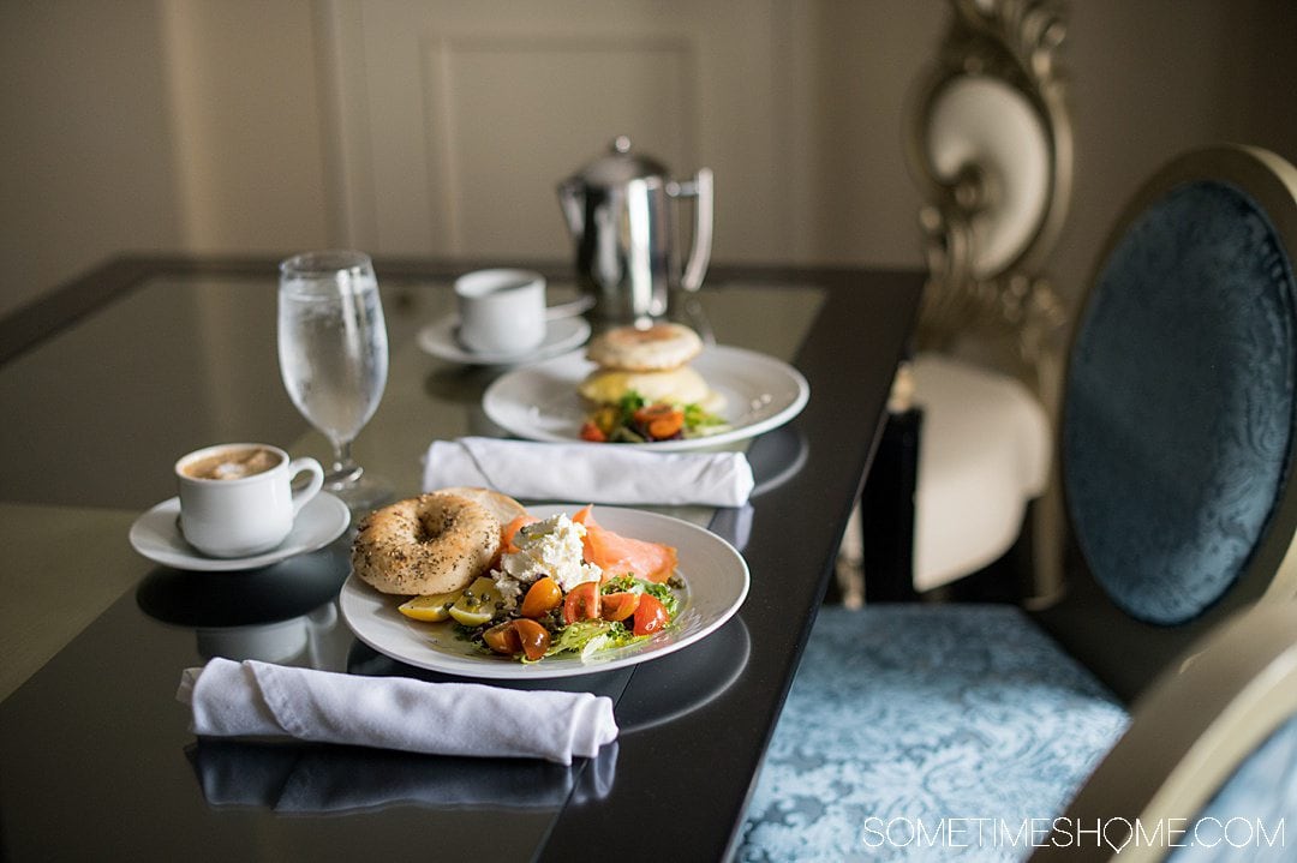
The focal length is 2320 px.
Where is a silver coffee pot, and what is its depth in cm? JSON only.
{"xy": [634, 232], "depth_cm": 221.3}
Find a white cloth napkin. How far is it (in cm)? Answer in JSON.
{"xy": [394, 713], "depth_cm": 136.5}
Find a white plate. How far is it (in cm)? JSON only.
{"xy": [464, 660], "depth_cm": 143.0}
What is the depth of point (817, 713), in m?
1.942
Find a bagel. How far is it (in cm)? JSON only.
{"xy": [425, 544], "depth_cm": 150.3}
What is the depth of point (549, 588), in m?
1.456
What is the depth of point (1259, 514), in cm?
182.2
